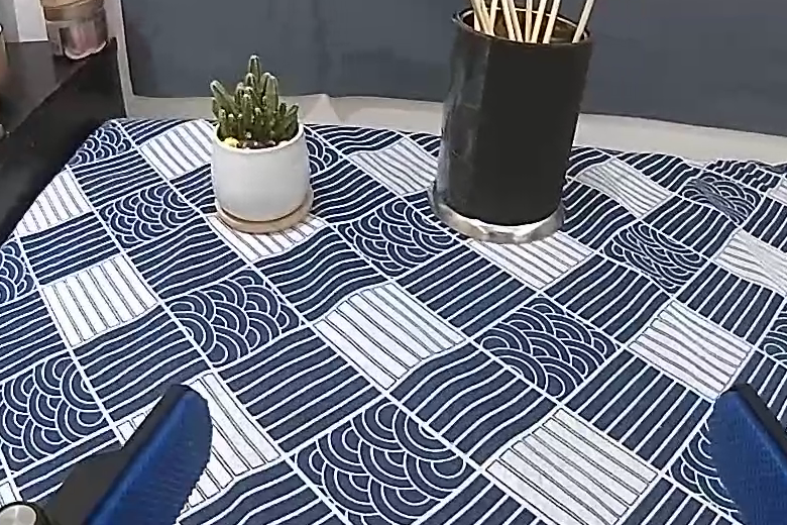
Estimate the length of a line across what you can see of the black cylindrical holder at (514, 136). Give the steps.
Physical span ≈ 10.0 cm
Edge pixels: (443, 118), (573, 136)
Apparent span = √((573 − 443)² + (136 − 118)²) = 131 px
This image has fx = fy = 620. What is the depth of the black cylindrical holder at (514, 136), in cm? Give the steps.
Distance from the camera = focal length × physical span / apparent span = 620 × 10.0 / 131 = 47.3 cm
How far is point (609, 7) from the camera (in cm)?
61.1
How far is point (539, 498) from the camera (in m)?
0.303
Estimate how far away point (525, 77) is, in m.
0.422
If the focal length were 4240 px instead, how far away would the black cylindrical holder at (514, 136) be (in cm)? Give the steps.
Distance from the camera = focal length × physical span / apparent span = 4240 × 10.0 / 131 = 323.7 cm
